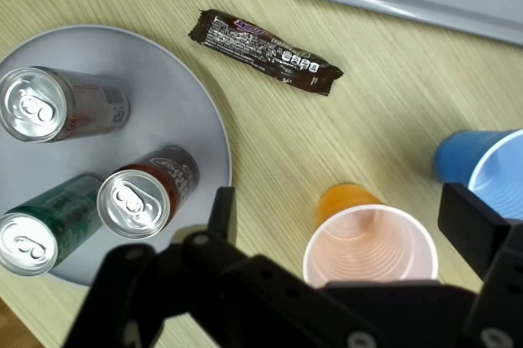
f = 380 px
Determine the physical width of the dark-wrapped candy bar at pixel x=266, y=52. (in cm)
around 3.4 cm
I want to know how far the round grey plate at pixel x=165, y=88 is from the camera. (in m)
around 0.364 m
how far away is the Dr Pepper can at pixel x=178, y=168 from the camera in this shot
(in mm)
around 321 mm
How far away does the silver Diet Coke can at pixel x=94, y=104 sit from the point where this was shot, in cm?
around 30.5 cm
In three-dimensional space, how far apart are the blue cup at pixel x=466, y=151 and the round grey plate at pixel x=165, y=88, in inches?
around 10.5 in
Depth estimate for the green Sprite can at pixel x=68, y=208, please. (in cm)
around 31.2 cm
